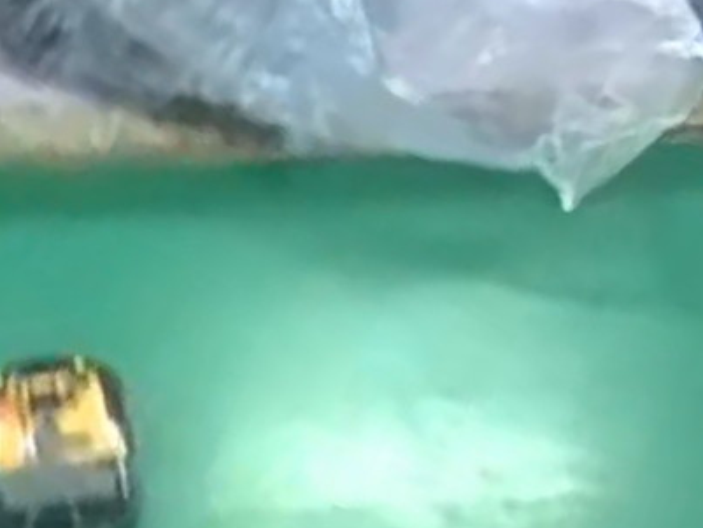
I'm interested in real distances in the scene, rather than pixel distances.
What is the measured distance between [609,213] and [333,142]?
12.7 cm

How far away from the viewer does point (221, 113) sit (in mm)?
663

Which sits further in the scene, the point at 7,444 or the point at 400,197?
the point at 400,197

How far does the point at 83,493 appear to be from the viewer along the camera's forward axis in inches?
18.37

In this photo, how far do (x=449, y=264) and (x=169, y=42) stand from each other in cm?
18.8

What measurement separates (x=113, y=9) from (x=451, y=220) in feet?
0.688

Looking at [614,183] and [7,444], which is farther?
[614,183]

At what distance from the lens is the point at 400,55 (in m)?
0.749

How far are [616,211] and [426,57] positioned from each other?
171 mm

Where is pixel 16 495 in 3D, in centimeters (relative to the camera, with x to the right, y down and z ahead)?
(-11.1, 7.6, 46.2)

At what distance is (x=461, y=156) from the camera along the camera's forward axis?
0.615 meters

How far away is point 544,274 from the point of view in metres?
0.600

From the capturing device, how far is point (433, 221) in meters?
0.600

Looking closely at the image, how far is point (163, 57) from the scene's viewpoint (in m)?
0.675

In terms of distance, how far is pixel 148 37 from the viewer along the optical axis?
0.670 meters

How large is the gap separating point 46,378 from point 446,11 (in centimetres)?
32.4

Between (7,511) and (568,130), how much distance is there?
1.091ft

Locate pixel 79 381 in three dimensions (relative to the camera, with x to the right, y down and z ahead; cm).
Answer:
(-10.0, 4.3, 51.3)

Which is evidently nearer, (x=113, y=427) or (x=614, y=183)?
(x=113, y=427)

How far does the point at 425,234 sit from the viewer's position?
23.39 inches

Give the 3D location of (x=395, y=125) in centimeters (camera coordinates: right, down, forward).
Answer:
(1.9, -6.2, 61.5)
